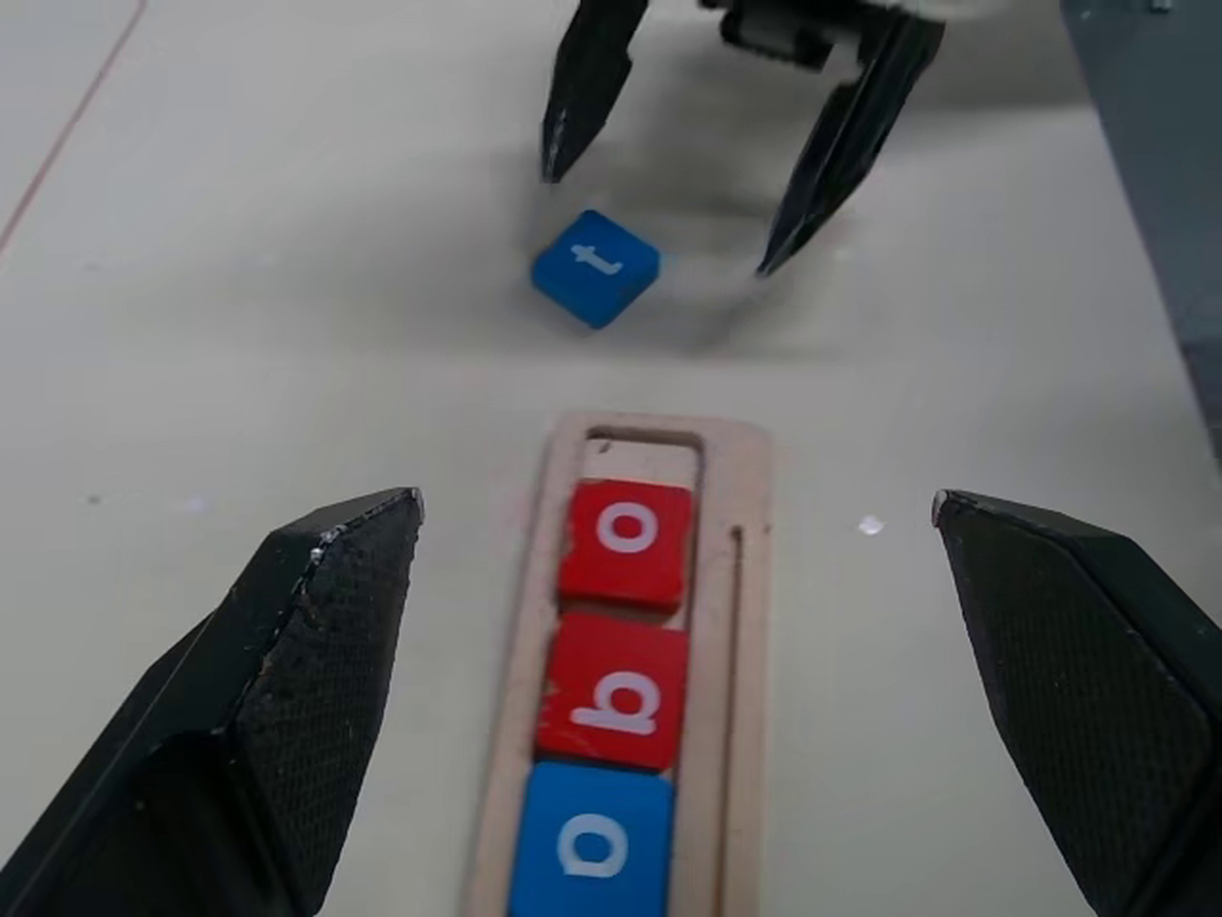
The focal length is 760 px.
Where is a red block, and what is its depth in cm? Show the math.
Pixel: (617, 673)
Endpoints: (603, 762), (627, 622)
Apparent size = √((627 − 603)² + (762 − 622)²) = 142 px
Physical size ≈ 3.1 cm
Depth = focal length × physical size ÷ apparent size = 760 × 3.1 ÷ 142 = 16.6 cm
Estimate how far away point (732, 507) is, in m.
0.20
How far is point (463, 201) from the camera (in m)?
0.24
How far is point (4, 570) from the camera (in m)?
0.19
